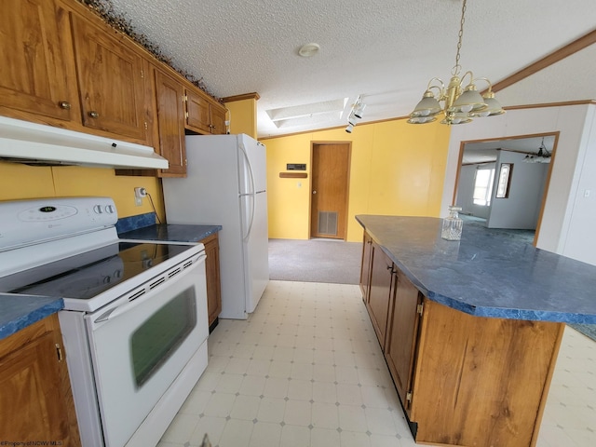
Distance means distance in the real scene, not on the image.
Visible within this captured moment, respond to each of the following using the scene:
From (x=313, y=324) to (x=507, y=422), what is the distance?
4.53 feet

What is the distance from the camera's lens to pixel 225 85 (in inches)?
92.9

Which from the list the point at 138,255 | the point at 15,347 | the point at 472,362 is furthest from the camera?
the point at 138,255

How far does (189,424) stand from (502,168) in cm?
824

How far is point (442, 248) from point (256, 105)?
249 cm

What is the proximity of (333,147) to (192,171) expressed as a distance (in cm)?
346

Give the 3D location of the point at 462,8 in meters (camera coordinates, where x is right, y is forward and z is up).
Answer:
(1.10, 1.58, 1.44)

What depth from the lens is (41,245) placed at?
43.4 inches

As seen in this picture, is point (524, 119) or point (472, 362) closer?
point (472, 362)

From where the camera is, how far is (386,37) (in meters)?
1.86

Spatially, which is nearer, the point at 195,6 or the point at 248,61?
the point at 195,6

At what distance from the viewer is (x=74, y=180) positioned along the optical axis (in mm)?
1438

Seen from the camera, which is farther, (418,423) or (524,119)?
(524,119)

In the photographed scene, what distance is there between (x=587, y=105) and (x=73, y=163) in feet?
17.8

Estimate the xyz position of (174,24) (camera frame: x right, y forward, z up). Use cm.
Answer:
(-76, 145, 122)

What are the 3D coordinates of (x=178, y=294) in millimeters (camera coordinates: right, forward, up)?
(-663, 1312, -395)

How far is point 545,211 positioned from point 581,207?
368 millimetres

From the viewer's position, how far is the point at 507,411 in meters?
1.11

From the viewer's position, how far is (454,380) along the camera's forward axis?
1109 mm

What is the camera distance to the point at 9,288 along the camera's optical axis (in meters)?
0.87

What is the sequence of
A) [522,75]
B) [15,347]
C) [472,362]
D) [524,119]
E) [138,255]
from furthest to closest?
[524,119] → [522,75] → [138,255] → [472,362] → [15,347]

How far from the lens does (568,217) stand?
329cm

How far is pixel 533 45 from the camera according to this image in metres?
2.18
